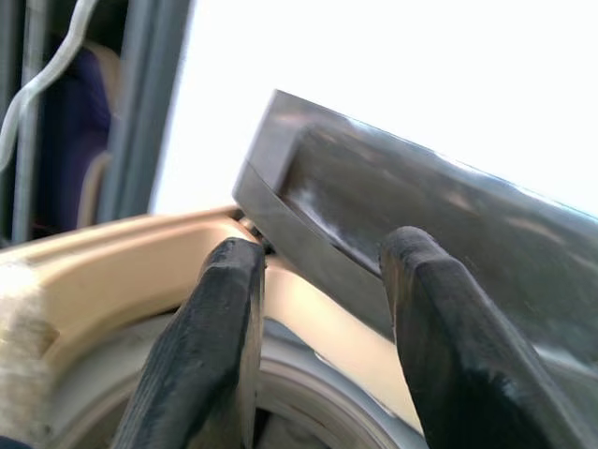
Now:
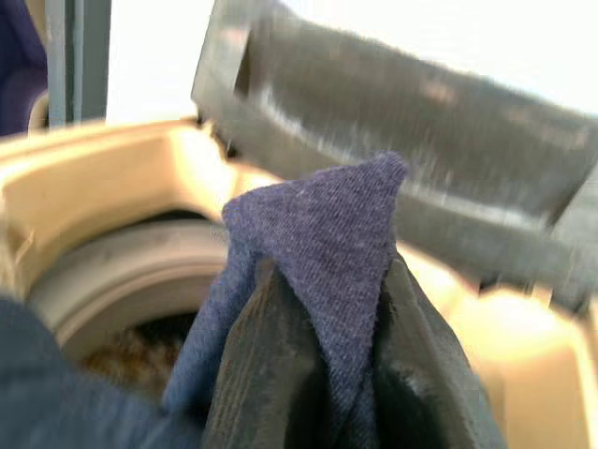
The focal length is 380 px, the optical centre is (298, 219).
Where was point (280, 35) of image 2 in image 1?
[324, 145]
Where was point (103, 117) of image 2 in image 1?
[152, 187]
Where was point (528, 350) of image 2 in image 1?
out of view
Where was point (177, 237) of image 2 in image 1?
hidden
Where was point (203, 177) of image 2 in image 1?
hidden
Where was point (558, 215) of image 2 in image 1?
out of view
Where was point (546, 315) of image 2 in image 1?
out of view
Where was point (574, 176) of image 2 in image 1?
out of view
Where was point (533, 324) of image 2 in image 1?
out of view
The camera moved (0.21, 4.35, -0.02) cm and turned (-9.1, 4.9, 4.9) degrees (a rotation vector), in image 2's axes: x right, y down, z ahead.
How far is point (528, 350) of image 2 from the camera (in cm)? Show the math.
Same point in image 1: out of view, so can't triangulate
Depth by eye ≈ 29.2 cm
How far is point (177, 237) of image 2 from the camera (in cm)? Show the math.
Same point in image 1: hidden, so can't triangulate
Depth by eye ≈ 44.2 cm
